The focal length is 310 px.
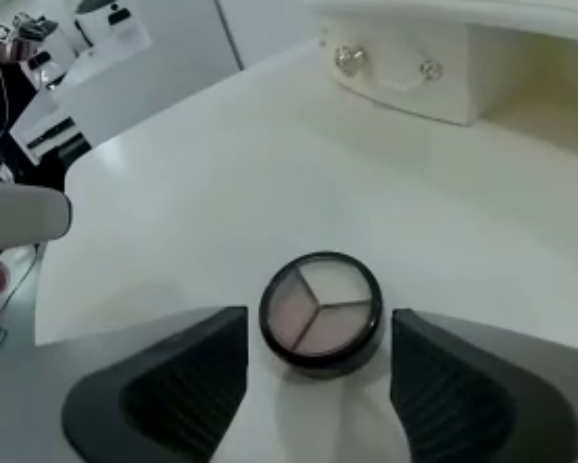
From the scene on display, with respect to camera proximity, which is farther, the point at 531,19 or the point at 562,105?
the point at 562,105

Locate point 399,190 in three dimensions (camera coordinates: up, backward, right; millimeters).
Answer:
(21, -169, 62)

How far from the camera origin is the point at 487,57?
0.477 feet

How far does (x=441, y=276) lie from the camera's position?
0.433 feet

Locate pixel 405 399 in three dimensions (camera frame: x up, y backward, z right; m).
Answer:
(-0.051, -0.088, 0.033)

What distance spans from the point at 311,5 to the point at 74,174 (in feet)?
1.056

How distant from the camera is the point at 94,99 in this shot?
2.894 feet

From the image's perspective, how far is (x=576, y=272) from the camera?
0.107 metres

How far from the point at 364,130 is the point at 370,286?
133mm

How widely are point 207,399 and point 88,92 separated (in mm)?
1100

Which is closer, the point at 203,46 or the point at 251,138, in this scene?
the point at 251,138

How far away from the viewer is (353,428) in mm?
109

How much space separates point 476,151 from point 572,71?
0.390ft

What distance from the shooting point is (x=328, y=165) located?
202mm

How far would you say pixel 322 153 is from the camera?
21.3 centimetres

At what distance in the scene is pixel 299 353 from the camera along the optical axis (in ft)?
0.381

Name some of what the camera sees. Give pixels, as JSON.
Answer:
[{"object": "mirror shelf", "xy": [389, 65]}]

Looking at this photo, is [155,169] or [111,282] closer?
[111,282]
